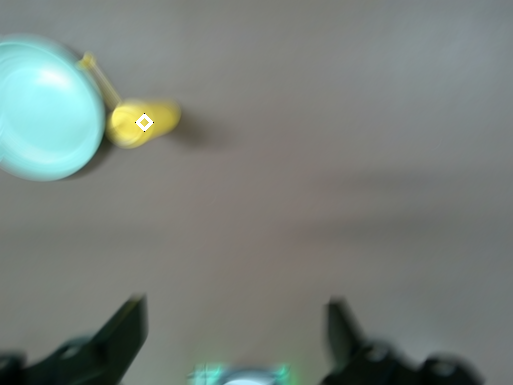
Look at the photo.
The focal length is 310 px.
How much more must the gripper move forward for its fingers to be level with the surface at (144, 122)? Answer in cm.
20.3 centimeters or so.
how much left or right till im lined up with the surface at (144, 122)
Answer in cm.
I'd say 11.7 centimeters to the left.
